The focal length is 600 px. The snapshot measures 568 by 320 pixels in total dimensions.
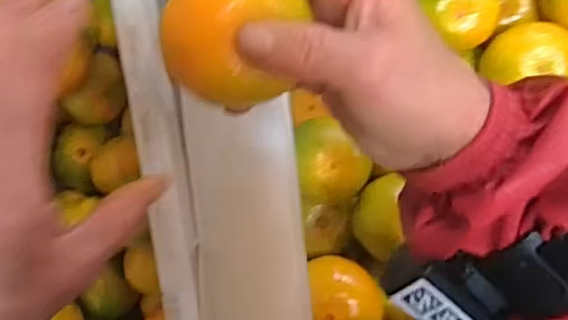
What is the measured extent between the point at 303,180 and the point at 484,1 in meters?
0.176

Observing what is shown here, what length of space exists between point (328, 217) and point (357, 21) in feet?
0.792

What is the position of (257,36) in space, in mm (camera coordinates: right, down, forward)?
(-12, -51, 248)

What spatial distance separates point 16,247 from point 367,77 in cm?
15.1

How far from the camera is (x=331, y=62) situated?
24.5 centimetres

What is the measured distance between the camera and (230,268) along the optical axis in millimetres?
374

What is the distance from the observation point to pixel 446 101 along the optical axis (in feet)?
0.826

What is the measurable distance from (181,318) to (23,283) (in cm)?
11.1

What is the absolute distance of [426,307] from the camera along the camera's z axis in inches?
12.57

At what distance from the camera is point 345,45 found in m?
0.245

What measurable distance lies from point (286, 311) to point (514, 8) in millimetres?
301

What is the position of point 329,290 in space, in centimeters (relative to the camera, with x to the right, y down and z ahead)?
(3.1, 9.5, 45.0)

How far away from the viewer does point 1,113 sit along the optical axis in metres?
0.189

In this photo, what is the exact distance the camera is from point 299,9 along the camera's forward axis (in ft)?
0.884

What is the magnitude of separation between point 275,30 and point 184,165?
0.345ft

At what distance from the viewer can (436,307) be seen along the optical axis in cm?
31.9

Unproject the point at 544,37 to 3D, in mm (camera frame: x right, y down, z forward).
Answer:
(180, -86, 451)

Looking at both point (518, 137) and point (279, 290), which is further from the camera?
point (279, 290)

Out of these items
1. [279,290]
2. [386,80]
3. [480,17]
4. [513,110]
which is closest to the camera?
[386,80]

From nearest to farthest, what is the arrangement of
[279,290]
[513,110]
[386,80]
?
[386,80] → [513,110] → [279,290]

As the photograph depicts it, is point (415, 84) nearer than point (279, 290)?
Yes

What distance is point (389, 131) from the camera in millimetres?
263
